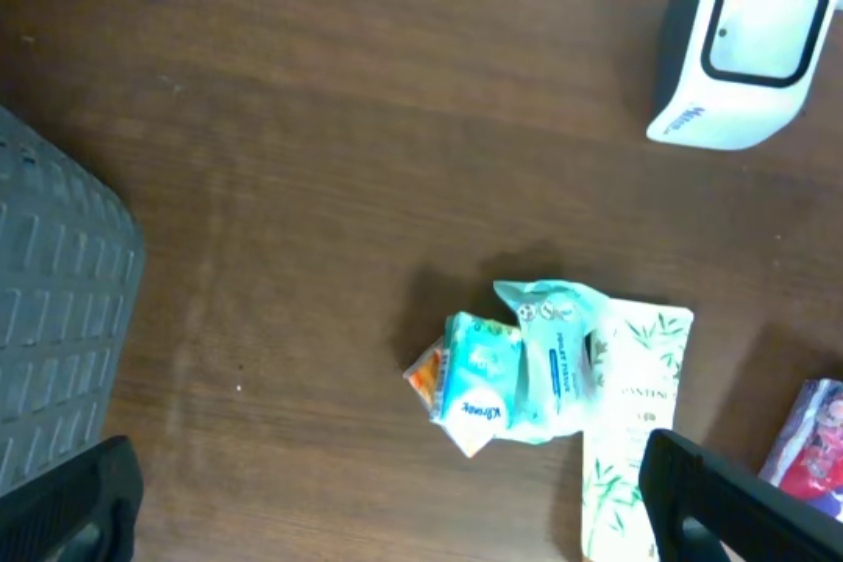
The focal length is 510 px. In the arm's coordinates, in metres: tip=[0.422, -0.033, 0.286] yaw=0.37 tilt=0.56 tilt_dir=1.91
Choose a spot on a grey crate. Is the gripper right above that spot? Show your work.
Grey crate: at (21, 247)
Going straight down, the gripper lands at: (383, 366)
Error right in the picture ≈ -0.167 m
Error up in the picture ≈ 0.061 m
Picture right, in the arm's axes = (cos(yaw), sin(yaw)) = (cos(0.37), sin(0.37)) = (0.932, 0.362)
Picture up, in the arm's axes = (-sin(yaw), cos(yaw)) = (-0.362, 0.932)
Move = error right × picture right + error up × picture up = -0.167 × (0.932, 0.362) + 0.061 × (-0.362, 0.932) = (-0.178, -0.004) m
Target = tip + move = (0.422, -0.033) + (-0.178, -0.004) = (0.244, -0.037) m
Distance to move = √((-0.178)² + (-0.004)²) = 0.178 m
Lined up (within 0.02 m)? 0.178 ≥ 0.02, so no
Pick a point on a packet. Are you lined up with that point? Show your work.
Packet: at (558, 306)
Going straight down, the gripper lands at: (383, 366)
Error right in the picture ≈ 0.121 m
Error up in the picture ≈ 0.045 m
Picture right, in the arm's axes = (cos(yaw), sin(yaw)) = (cos(0.37), sin(0.37)) = (0.932, 0.362)
Picture up, in the arm's axes = (-sin(yaw), cos(yaw)) = (-0.362, 0.932)
Move = error right × picture right + error up × picture up = 0.121 × (0.932, 0.362) + 0.045 × (-0.362, 0.932) = (0.096, 0.086) m
Target = tip + move = (0.422, -0.033) + (0.096, 0.086) = (0.518, 0.053) m
Distance to move = √(0.096² + 0.086²) = 0.129 m
Lined up (within 0.02 m)? 0.129 ≥ 0.02, so no
